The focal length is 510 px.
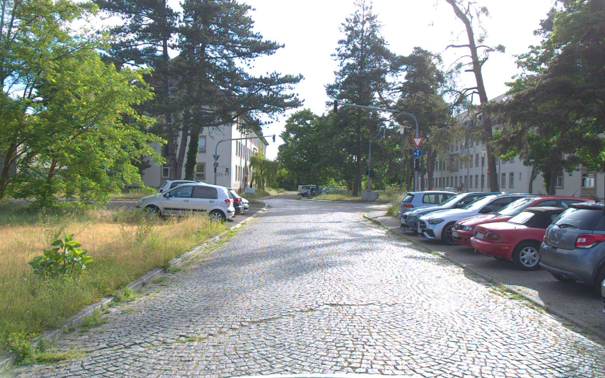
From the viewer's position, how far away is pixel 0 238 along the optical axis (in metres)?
12.3

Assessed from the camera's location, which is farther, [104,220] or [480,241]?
[104,220]

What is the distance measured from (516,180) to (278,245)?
66.2m

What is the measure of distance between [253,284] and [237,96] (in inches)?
1447

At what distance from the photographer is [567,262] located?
819cm

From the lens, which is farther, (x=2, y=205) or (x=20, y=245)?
(x=2, y=205)

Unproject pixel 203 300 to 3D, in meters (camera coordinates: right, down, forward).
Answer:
(-1.46, 1.53, 7.15)

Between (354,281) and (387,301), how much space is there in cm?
159

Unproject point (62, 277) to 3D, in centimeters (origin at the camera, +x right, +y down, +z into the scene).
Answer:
(-333, 118, 693)

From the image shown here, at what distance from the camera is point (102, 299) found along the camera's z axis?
665 centimetres

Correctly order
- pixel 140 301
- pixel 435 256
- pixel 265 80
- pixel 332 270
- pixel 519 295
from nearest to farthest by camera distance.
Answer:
pixel 140 301 → pixel 519 295 → pixel 332 270 → pixel 435 256 → pixel 265 80

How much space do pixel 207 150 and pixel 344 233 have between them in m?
53.2

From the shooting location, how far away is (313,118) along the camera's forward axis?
77755mm

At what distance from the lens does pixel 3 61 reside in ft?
53.4

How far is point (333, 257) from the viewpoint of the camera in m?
11.3

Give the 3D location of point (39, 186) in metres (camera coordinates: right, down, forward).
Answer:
(-8.70, 0.03, 16.56)

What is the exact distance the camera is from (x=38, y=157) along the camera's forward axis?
17.9m

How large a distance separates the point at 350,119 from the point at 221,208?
4617 cm

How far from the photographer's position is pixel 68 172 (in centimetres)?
1882

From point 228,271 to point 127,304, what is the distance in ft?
9.17

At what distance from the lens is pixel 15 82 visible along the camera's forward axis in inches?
719

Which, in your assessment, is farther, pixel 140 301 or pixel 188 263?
pixel 188 263

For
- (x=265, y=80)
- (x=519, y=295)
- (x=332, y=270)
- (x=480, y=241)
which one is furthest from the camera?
(x=265, y=80)
